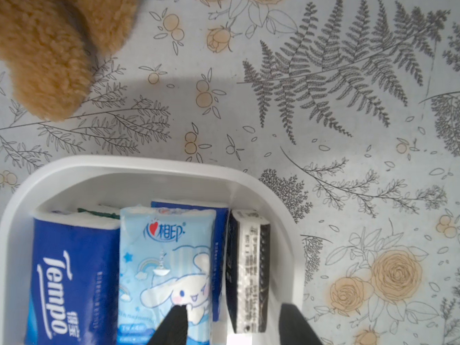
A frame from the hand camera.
**Question:** To move the brown plush dog toward the middle of the image, do I slide it left or right?
**Answer:** Right.

**Question:** For an arm entering from the left edge of the camera's view, which of the brown plush dog or the black packet located at (248, 268) is first in line?
**Answer:** The brown plush dog.

**Question:** To keep the part of the white storage box located at (13, 211) in view, which half of the photo should you cover, the left or right?
**Answer:** Right.

